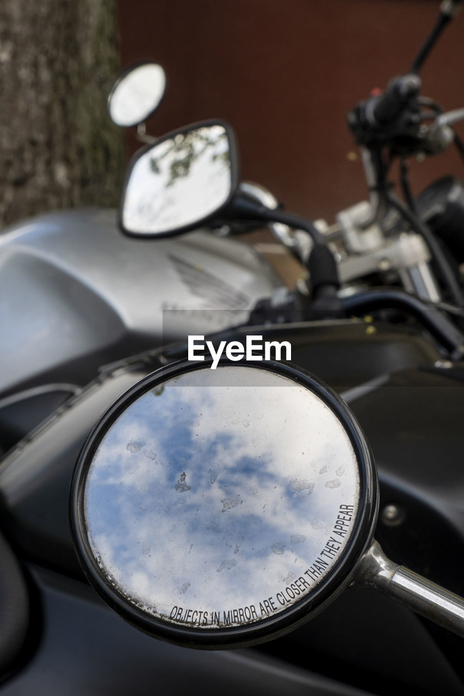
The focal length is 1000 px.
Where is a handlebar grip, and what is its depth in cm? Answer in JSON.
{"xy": [393, 100], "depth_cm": 86.1}
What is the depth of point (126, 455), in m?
0.451
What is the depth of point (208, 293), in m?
0.851
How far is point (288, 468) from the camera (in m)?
0.437
